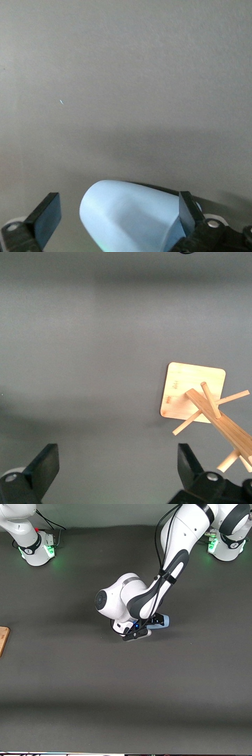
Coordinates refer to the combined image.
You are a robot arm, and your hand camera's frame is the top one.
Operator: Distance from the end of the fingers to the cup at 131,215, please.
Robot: The fingertips are 13 mm from the cup at 131,215.
